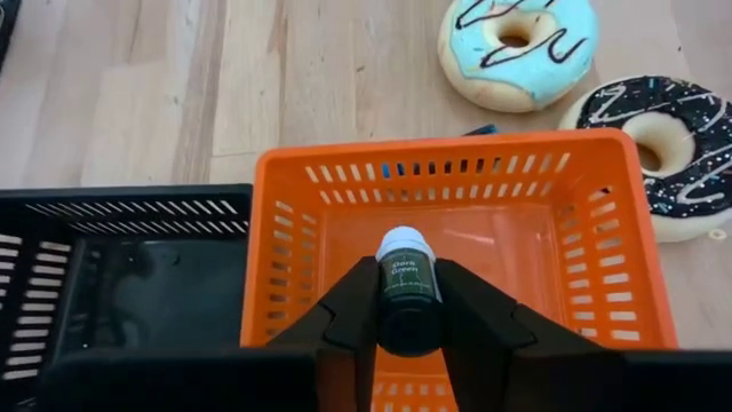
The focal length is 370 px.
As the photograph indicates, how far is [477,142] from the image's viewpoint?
14.8cm

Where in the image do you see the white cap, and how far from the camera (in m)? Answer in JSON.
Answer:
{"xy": [407, 243], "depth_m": 0.105}

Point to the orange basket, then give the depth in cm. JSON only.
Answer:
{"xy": [572, 239], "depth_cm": 17.4}

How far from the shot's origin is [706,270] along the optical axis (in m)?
0.173

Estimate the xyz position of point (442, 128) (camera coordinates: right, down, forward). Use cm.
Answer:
(4.2, -4.6, 21.4)

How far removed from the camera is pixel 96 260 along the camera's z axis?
0.734 ft

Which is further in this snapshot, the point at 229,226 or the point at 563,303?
the point at 229,226

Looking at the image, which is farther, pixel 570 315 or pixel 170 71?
pixel 170 71

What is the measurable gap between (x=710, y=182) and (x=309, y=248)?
0.597 ft

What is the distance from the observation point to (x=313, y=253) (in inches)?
7.77

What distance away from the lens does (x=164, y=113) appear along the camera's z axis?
0.813 ft

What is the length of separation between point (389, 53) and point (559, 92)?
0.103m

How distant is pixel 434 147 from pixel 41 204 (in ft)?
0.638

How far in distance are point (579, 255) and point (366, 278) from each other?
0.123 m

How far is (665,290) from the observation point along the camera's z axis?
0.123m

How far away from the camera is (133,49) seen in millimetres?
268

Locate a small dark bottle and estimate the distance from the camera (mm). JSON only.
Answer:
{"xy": [408, 285], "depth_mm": 85}

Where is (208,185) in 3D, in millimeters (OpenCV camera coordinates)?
(-73, -11, 169)

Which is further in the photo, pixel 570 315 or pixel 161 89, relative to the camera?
pixel 161 89

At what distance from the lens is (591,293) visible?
0.157 metres
